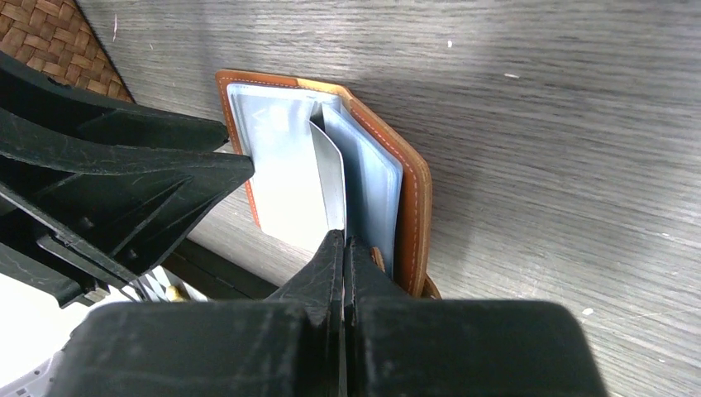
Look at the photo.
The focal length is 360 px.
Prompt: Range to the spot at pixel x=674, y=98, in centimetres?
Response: About 8.8 centimetres

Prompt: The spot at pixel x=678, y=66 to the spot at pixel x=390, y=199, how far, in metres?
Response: About 0.081 metres

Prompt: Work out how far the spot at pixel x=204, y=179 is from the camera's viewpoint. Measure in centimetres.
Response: About 17.9 centimetres

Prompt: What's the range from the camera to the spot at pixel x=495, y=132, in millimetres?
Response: About 119 millimetres

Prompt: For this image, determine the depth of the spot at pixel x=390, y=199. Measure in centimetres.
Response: About 12.1 centimetres

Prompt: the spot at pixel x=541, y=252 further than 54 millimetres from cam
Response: Yep

